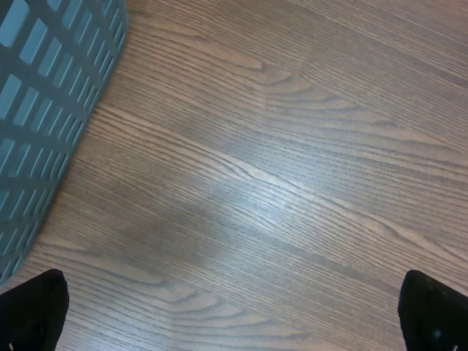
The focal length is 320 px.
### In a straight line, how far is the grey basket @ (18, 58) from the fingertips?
Around 0.176 metres

